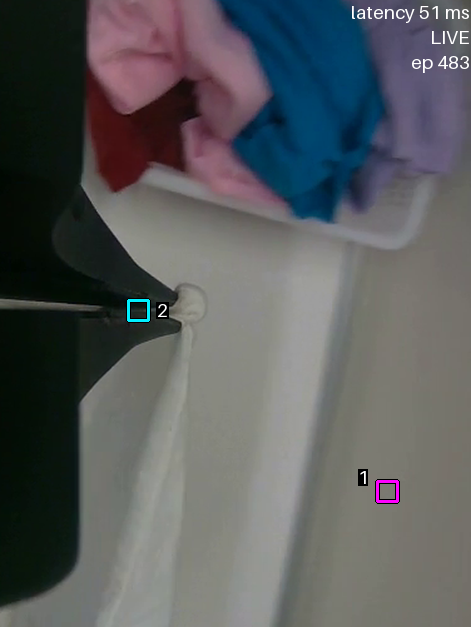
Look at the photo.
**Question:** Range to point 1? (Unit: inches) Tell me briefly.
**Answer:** I'd estimate 23.2 inches.

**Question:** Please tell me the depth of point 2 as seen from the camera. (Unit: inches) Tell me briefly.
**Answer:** It's 4.4 inches away.

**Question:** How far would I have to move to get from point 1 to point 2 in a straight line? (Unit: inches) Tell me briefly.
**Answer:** Close to 22.3 inches.

